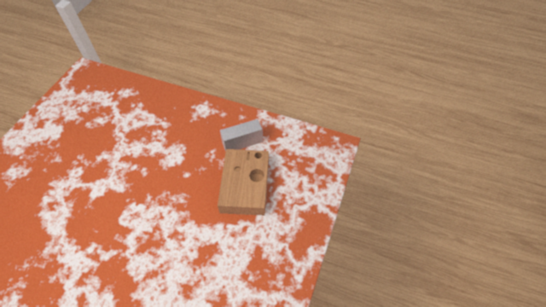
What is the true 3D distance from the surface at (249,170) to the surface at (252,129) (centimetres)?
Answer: About 13.3 cm
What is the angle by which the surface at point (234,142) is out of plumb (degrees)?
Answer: About 1 deg
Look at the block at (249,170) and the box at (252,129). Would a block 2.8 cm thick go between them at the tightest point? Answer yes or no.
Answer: No
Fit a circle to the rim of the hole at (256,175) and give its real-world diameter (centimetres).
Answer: About 4.2 cm
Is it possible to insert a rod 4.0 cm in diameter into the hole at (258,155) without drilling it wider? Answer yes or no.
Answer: No
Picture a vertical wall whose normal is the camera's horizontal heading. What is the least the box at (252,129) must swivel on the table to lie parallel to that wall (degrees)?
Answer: About 21 deg
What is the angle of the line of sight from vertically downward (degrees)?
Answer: About 34 deg
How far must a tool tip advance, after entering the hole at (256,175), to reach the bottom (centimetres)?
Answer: About 2.7 cm
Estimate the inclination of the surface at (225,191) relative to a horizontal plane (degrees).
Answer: About 0 deg
